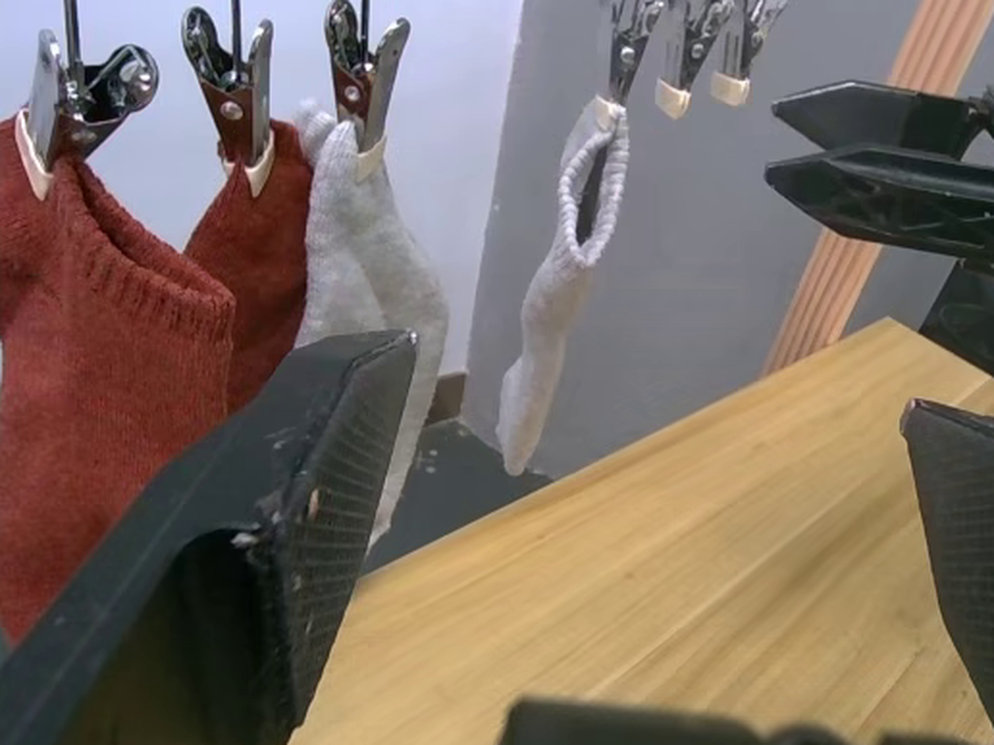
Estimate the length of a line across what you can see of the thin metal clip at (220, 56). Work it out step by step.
Actual size ~ 2.2 cm
Opposite edges: (192, 67), (272, 38)
Apparent size = sqrt((272 - 192)**2 + (67 - 38)**2) = 85 px
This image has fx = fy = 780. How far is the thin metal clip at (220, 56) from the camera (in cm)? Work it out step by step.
Depth = focal length * actual size / apparent size = 780 * 2.2 / 85 = 20.2 cm
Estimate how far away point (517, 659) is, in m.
0.31
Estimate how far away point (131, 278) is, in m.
0.20
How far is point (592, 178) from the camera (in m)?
0.28
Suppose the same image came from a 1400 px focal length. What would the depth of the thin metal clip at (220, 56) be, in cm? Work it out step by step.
Depth = focal length * actual size / apparent size = 1400 * 2.2 / 85 = 36.2 cm
